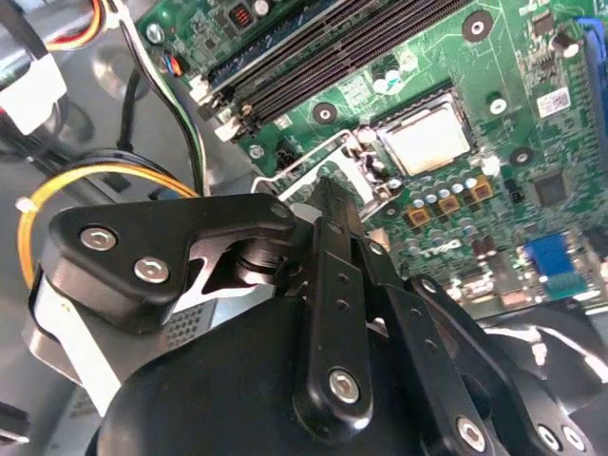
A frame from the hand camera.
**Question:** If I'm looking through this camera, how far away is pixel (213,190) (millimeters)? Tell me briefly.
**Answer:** 238 mm from the camera.

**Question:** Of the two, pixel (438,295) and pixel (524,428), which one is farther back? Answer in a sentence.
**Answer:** Pixel (438,295) is more distant.

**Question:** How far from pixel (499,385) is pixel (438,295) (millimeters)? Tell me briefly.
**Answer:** Just about 31 mm.

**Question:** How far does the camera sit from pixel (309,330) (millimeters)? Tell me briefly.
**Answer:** Maybe 75 mm.

